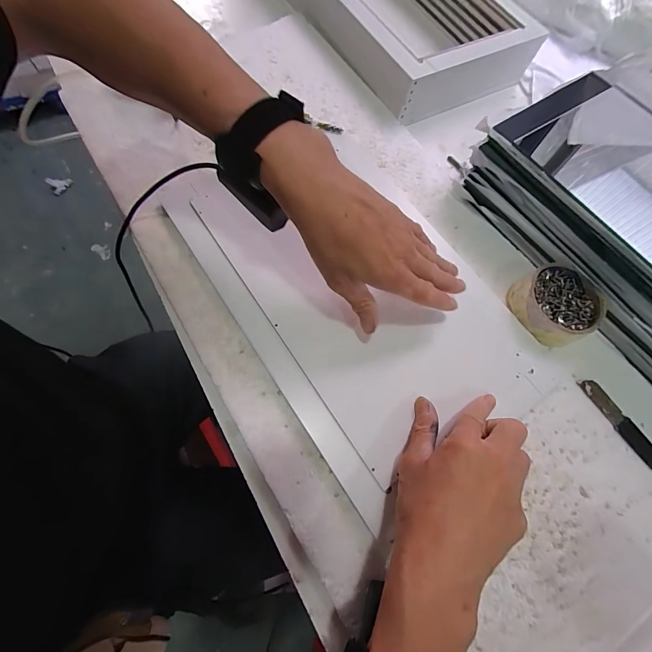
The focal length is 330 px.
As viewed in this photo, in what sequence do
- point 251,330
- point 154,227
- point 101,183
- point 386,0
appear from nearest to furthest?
1. point 251,330
2. point 154,227
3. point 386,0
4. point 101,183

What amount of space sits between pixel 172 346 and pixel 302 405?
34.4 centimetres

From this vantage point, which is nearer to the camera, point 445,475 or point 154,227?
point 445,475

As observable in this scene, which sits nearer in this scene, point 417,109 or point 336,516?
point 336,516

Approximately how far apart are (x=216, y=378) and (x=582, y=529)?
0.375m

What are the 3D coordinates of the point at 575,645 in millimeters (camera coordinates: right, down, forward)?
(207, 266, 276)

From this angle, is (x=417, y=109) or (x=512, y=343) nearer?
(x=512, y=343)

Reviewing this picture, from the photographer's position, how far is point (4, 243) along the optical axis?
4.321 ft

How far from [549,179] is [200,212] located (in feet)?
1.267

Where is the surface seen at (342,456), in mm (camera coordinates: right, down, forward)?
(15, 120, 306)

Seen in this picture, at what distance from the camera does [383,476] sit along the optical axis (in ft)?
0.976

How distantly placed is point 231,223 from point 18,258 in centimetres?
142.8

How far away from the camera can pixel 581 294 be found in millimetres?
371

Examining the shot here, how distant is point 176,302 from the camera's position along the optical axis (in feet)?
1.177

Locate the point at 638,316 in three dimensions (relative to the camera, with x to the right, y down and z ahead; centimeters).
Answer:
(32.0, -1.0, 34.0)

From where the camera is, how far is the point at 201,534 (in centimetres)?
39.4

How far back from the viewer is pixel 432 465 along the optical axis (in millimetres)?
254

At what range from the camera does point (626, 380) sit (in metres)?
0.365

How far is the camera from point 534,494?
0.316m

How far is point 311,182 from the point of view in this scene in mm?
237

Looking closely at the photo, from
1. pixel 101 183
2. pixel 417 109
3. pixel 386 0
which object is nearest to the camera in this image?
pixel 417 109

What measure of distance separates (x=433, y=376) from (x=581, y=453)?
0.165 m

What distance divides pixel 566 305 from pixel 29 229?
1813mm
